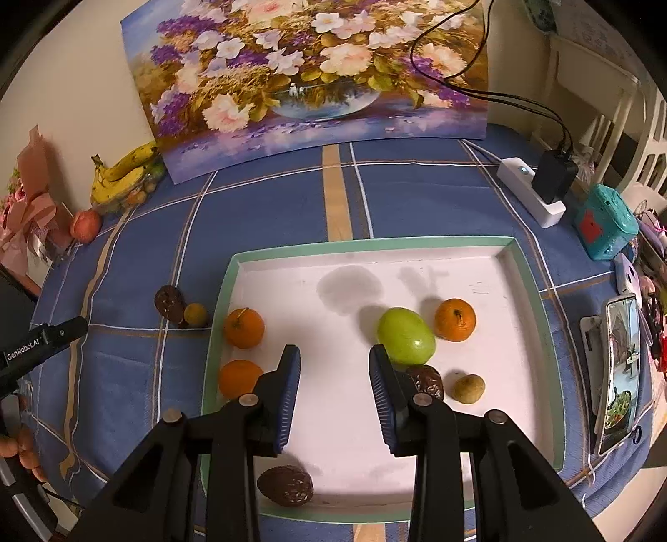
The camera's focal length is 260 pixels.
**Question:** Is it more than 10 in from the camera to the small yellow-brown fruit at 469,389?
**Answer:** no

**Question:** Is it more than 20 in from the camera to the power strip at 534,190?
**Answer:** no

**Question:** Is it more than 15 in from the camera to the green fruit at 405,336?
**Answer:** no

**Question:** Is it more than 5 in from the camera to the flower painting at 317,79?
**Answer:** yes

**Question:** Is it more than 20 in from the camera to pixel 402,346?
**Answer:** no

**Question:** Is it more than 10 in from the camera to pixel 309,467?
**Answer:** no

